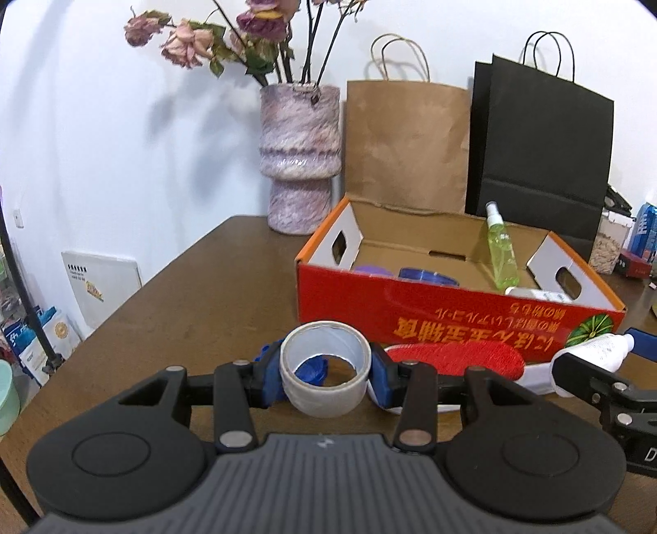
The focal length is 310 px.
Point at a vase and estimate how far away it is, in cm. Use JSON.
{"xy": [299, 117], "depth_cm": 39.5}
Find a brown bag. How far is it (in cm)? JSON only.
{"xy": [407, 132], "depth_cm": 43.6}
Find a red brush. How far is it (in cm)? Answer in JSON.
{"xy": [450, 358], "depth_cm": 21.1}
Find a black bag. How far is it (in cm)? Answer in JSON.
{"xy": [541, 132], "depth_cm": 34.8}
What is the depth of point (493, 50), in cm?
37.9
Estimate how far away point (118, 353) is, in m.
0.234
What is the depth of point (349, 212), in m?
0.427
